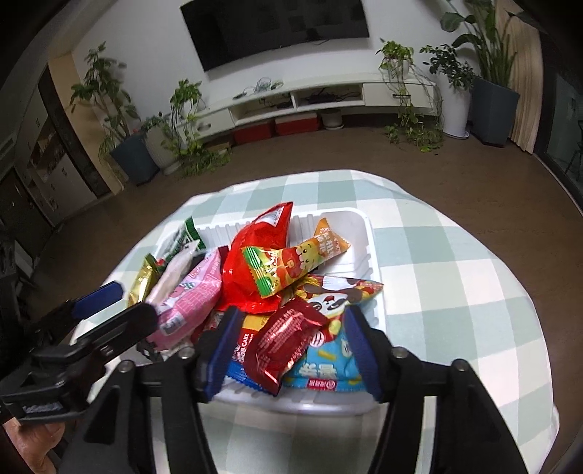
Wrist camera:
Any idea how far the spot at pixel [200, 358] is from the spot at pixel [258, 266]? (in inches) 3.9
Determine whether the red snack packet at pixel [282, 339] is positioned at a distance of less than 10 inches from the camera. Yes.
How much more distant from the viewpoint is the spot at pixel [235, 67] than the spot at pixel [394, 309]? (in inches) 43.9
How far into the scene is the spot at pixel [200, 358], counting from the camera? (in inches) 2.9
Camera distance of the spot at pixel [299, 84]? (in inches) 49.6
